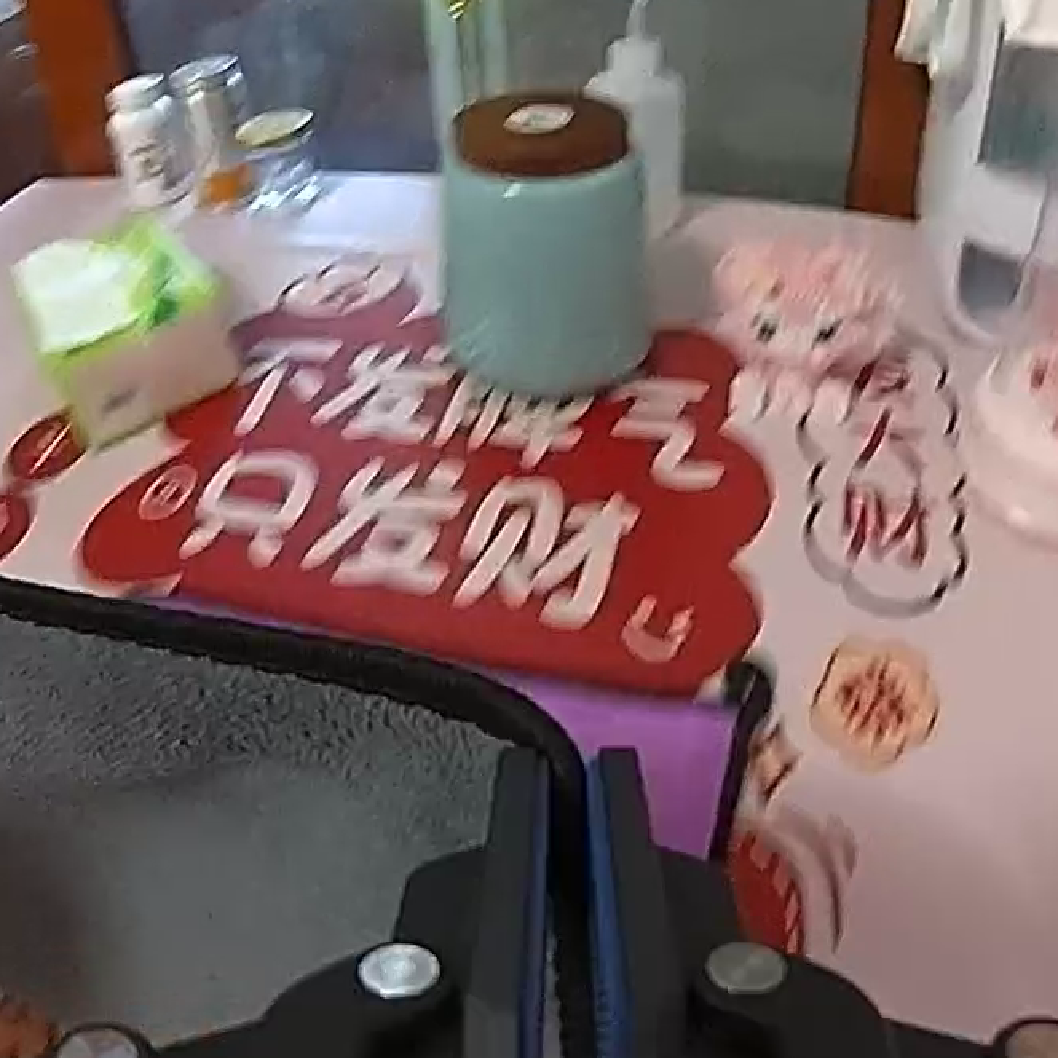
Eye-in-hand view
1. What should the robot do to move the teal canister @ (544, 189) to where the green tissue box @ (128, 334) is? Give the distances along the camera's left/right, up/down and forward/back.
Left: 22.0 cm, down: 5.3 cm, forward: 4.5 cm
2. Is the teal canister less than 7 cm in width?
No
